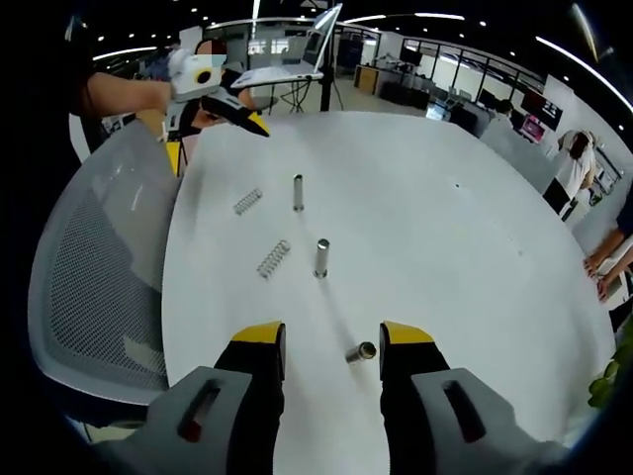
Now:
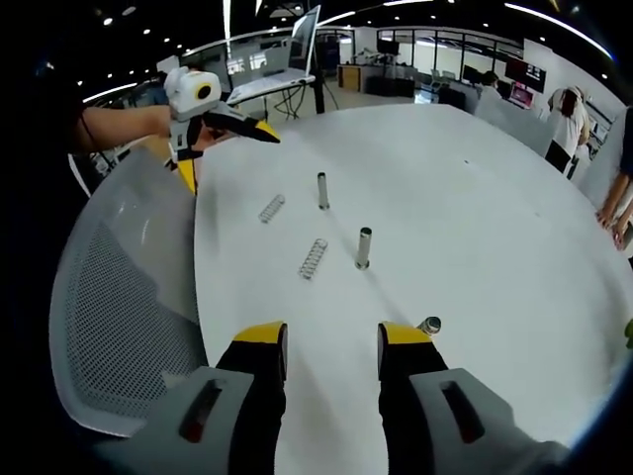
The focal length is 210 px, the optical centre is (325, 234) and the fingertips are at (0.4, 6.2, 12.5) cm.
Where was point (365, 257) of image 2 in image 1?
[323, 267]
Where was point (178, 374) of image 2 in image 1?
[137, 339]
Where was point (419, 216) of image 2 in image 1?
[390, 233]
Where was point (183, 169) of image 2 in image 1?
[170, 151]
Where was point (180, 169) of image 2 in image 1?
[167, 150]
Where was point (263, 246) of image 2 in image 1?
[232, 238]
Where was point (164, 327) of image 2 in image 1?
[132, 295]
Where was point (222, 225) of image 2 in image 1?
[202, 208]
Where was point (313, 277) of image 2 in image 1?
[270, 276]
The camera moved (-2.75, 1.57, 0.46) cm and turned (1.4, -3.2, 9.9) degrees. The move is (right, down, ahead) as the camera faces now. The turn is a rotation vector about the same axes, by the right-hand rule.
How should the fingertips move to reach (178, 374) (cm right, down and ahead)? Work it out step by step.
Same point in image 1: (137, 339)
Lens distortion: too large to triangulate
Estimated depth ≈ 14.7 cm
Right of the camera ≈ -16.0 cm
Down from the camera ≈ 15.3 cm
Offset = (right, down, depth) - fingertips = (-16.0, 15.3, 14.7) - (0.4, 6.2, 12.5) = (-16.4, 9.1, 2.2) cm
Between the fingers? no
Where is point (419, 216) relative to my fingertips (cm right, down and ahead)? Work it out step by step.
Same point in image 1: (390, 233)
Lens distortion: too large to triangulate
Estimated depth ≈ 28.9 cm
Right of the camera ≈ 14.1 cm
Down from the camera ≈ -2.7 cm
Offset = (right, down, depth) - fingertips = (14.1, -2.7, 28.9) - (0.4, 6.2, 12.5) = (13.7, -8.9, 16.4) cm
Between the fingers? no
